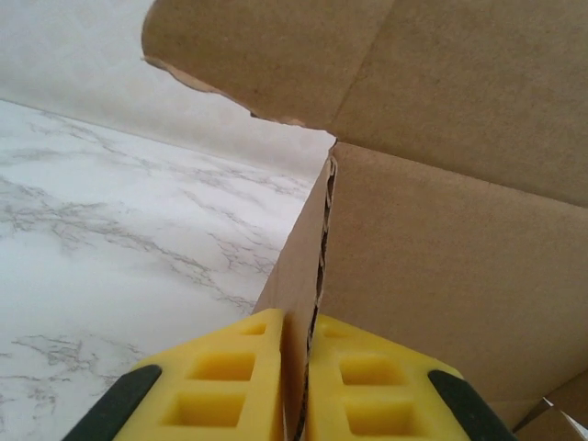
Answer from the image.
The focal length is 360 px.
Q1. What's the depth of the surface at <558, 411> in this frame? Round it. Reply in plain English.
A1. The surface at <558, 411> is at a depth of 23 centimetres.

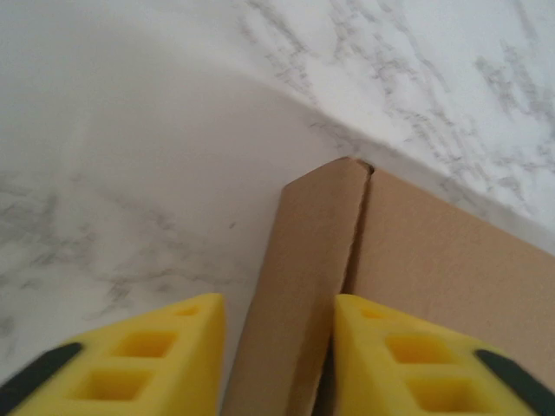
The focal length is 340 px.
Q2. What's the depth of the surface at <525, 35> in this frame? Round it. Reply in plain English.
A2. The surface at <525, 35> is at a depth of 30 centimetres.

